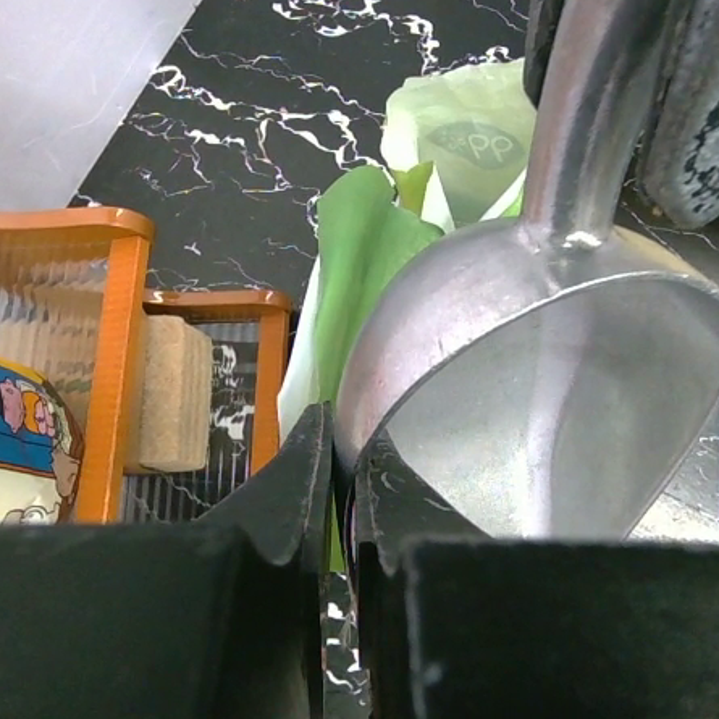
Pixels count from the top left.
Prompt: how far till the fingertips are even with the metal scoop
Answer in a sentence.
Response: Along where the gripper points, the separation between its tips and the metal scoop is 0.009 m.

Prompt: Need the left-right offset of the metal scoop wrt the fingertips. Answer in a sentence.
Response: The side-to-side move that centers the gripper on the metal scoop is 0.047 m right.

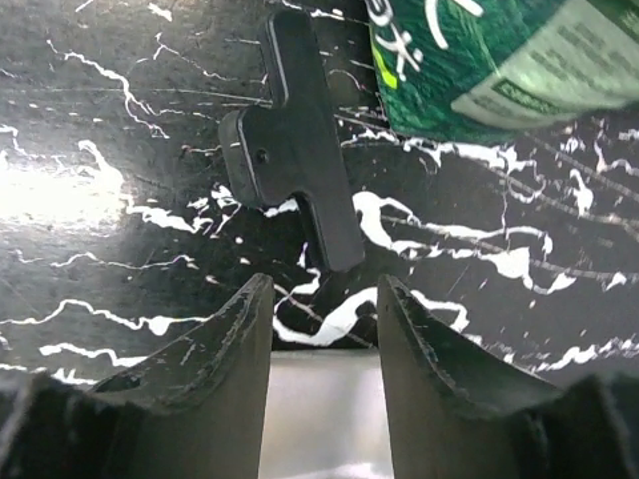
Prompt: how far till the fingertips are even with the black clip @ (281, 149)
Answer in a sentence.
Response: Along where the gripper points, the separation between its tips and the black clip @ (281, 149) is 0.060 m.

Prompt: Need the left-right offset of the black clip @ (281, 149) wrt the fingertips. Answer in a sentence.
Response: The side-to-side move that centers the gripper on the black clip @ (281, 149) is 0.016 m left.

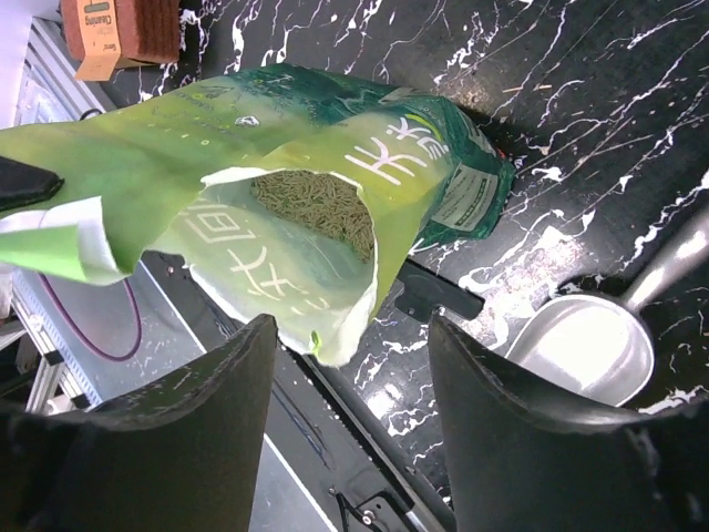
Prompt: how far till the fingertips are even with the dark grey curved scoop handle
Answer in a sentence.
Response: Along where the gripper points, the separation between its tips and the dark grey curved scoop handle is 0.113 m.

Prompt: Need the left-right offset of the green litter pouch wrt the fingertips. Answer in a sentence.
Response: The side-to-side move that centers the gripper on the green litter pouch is 0.084 m left.

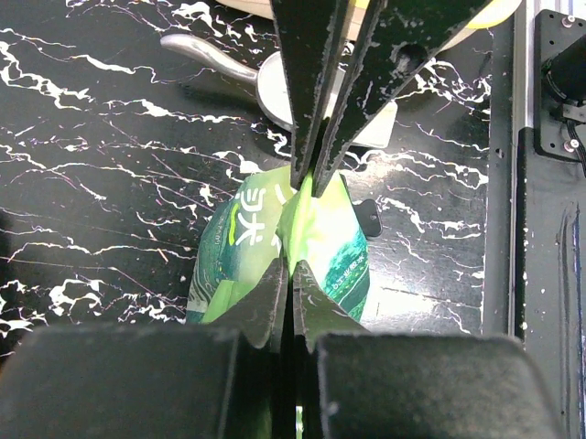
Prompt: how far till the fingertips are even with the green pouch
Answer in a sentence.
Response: Along where the gripper points, the separation between its tips and the green pouch is 0.036 m.

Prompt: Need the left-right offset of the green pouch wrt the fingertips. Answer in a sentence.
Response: The side-to-side move that centers the gripper on the green pouch is 0.011 m left.

